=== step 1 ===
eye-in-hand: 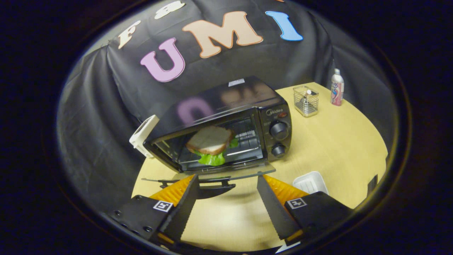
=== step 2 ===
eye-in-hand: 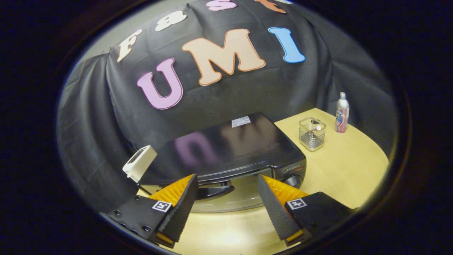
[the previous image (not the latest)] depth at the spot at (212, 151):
10 inches
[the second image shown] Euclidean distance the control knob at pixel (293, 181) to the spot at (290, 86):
24 inches
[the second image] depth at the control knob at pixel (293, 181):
5 inches
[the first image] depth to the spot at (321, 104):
15 inches
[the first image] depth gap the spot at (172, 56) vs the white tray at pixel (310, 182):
11 inches
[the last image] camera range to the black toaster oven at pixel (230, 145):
8 inches
